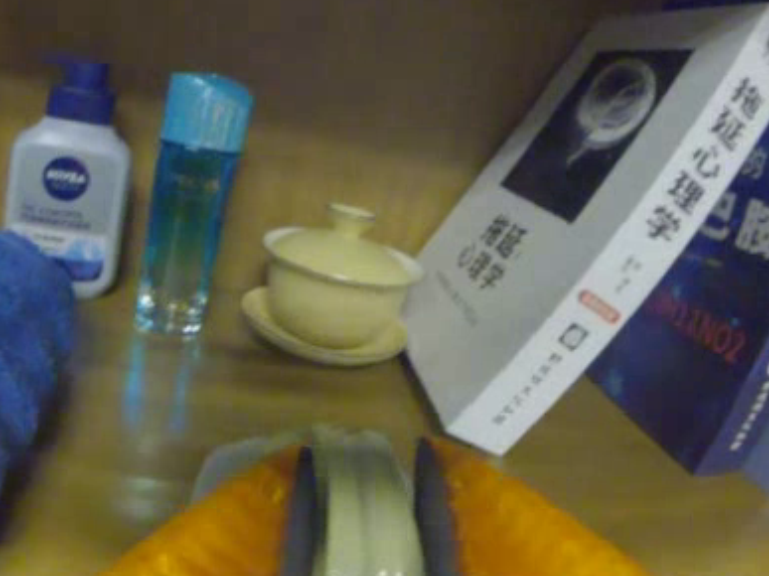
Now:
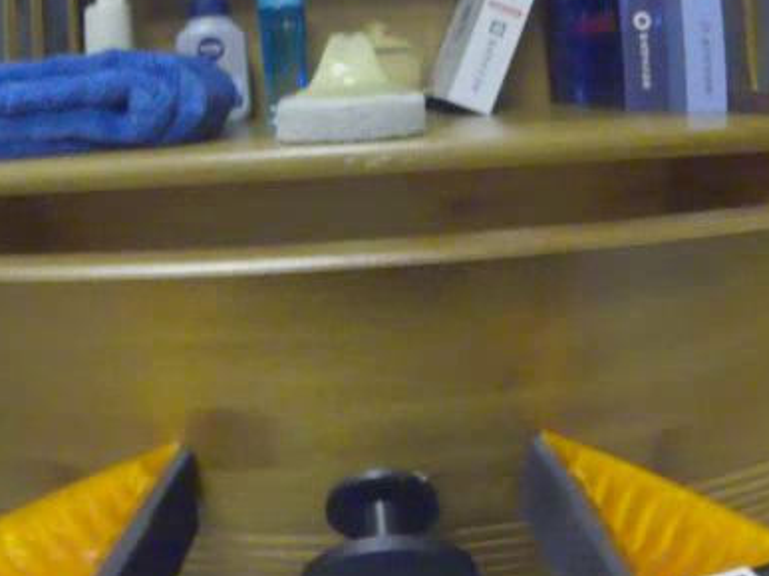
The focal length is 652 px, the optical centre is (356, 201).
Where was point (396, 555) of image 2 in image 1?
moved
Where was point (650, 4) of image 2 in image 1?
out of view
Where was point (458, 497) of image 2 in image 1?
out of view
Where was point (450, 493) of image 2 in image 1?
out of view
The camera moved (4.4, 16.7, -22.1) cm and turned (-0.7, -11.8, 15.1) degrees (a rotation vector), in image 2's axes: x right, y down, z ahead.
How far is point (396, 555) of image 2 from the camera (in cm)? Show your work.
In image 1: it moved, so can't triangulate
Depth ≈ 11.7 cm
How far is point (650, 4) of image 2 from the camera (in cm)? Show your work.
In image 1: out of view, so can't triangulate
Depth ≈ 40.8 cm
